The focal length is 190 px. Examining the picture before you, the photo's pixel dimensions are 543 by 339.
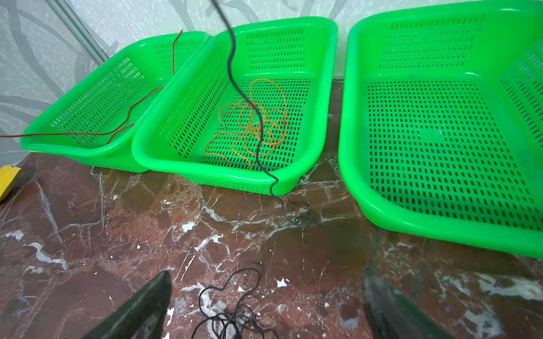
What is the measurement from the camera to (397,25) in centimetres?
33.2

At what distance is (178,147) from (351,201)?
286 mm

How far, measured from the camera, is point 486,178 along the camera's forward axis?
239 mm

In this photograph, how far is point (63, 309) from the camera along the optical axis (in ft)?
0.841

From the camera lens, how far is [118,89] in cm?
48.8

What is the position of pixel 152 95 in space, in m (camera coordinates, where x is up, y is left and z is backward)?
(0.193, 0.308, -0.526)

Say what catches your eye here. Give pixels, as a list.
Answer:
- orange cable [249, 127]
- red-brown cable [129, 117]

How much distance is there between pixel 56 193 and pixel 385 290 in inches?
22.33

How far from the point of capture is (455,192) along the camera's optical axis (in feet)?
0.777

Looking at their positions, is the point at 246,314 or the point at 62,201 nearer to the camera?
the point at 246,314

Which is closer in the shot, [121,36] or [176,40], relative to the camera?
[176,40]

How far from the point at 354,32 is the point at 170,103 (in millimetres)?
324

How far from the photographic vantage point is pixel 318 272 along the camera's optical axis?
0.735 ft

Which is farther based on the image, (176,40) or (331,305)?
(176,40)

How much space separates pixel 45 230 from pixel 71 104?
0.243 m

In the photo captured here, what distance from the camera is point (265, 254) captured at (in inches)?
9.69

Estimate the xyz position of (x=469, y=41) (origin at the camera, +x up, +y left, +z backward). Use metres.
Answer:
(0.201, -0.340, -0.317)

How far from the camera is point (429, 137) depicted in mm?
286
